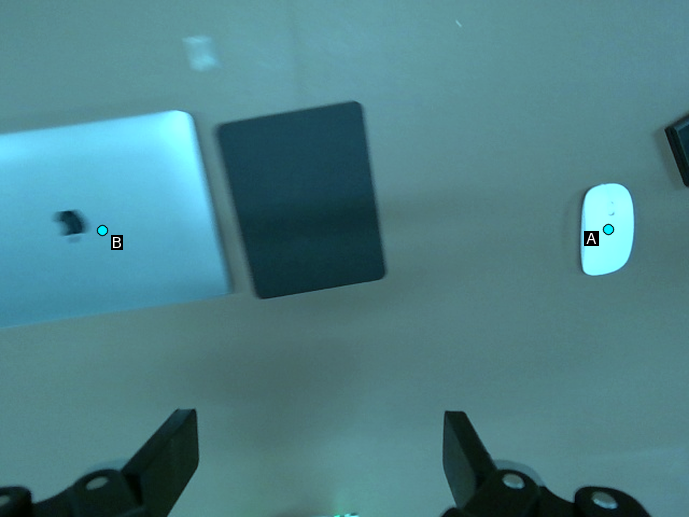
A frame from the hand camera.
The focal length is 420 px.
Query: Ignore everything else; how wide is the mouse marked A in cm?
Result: 6.4cm
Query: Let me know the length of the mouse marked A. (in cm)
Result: 11.4cm
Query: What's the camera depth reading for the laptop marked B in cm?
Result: 46.5cm
